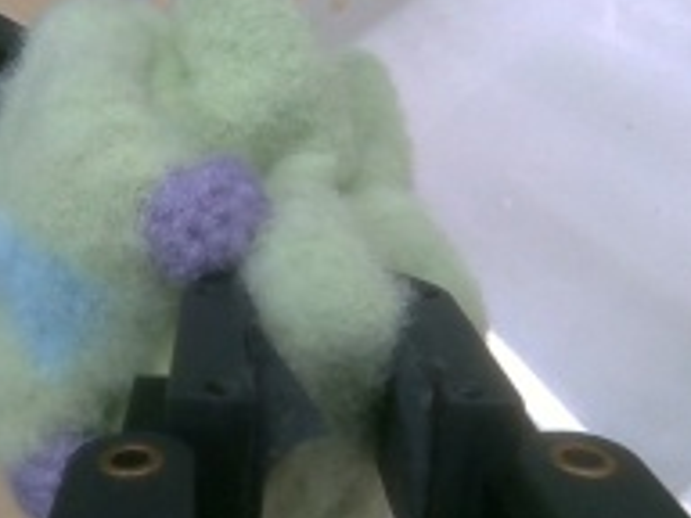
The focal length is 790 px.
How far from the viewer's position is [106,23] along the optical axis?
101 millimetres

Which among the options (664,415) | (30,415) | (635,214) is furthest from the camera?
(635,214)

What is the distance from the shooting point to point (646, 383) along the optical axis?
0.746 ft

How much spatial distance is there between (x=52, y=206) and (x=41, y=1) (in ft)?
1.12

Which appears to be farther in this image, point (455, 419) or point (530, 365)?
point (530, 365)

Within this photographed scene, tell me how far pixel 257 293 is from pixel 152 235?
0.53 inches

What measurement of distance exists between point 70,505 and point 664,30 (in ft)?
0.92

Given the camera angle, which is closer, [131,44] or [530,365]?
[131,44]

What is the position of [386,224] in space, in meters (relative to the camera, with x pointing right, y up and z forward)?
(0.005, 0.004, 0.104)

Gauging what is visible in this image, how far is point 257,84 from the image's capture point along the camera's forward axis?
0.324 ft

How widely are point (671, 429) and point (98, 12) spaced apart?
0.603ft

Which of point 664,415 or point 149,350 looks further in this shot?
point 664,415

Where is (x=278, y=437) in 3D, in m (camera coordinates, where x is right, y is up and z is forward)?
(-0.007, -0.019, 0.083)

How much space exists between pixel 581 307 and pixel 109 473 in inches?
7.90

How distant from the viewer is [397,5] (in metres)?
0.32

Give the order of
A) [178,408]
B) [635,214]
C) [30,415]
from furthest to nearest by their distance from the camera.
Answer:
[635,214] → [30,415] → [178,408]

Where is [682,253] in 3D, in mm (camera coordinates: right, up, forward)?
(97, 1, 245)

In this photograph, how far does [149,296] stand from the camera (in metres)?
0.09

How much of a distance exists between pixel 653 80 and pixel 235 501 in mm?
249

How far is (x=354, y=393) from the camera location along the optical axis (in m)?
0.08

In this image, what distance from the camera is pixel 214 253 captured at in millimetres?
87

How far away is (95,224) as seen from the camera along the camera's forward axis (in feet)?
0.28

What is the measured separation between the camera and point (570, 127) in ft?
0.90
